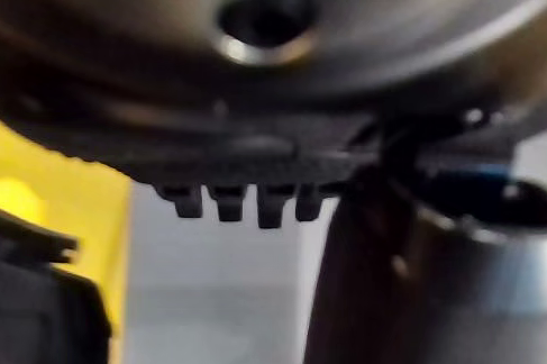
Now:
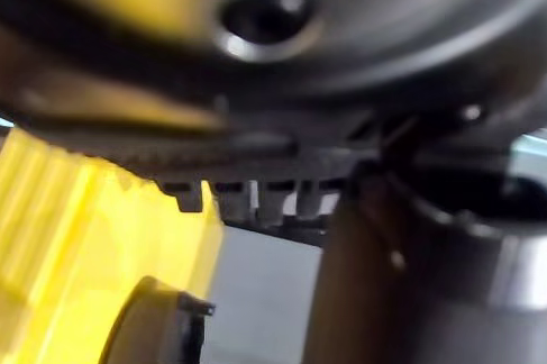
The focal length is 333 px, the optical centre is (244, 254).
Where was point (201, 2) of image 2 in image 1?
moved
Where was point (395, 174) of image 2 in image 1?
on the gripper
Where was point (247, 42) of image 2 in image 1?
moved
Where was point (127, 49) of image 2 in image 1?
on the gripper
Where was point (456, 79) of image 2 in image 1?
on the gripper
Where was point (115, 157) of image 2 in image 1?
on the gripper
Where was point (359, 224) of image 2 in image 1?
on the gripper
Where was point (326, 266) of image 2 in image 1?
on the gripper
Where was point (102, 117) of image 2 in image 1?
on the gripper
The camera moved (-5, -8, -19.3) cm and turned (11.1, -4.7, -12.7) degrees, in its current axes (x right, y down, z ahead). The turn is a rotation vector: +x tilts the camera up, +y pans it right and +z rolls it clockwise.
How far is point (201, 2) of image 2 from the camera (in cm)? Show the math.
Match in image 1: it moved, so can't triangulate
Estimated depth ≈ 3.8 cm
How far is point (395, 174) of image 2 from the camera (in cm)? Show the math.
Match in image 1: it moves with the camera, so can't triangulate
Estimated depth ≈ 4.8 cm
